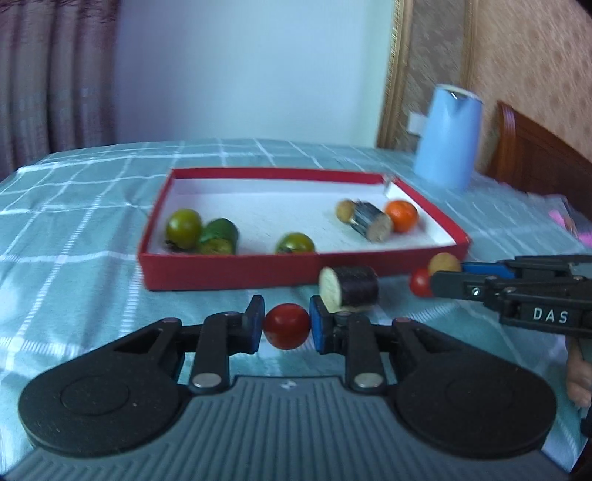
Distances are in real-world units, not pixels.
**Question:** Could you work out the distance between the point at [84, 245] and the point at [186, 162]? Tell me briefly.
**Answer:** Around 0.270 metres.

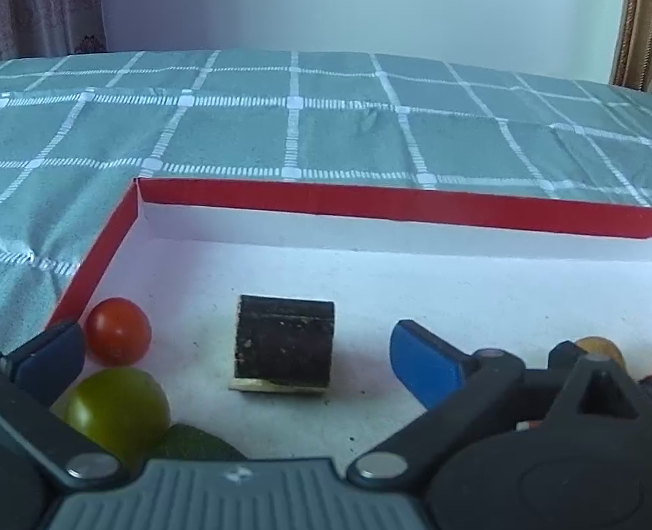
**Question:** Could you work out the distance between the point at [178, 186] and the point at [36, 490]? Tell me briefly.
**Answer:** Around 0.195 metres.

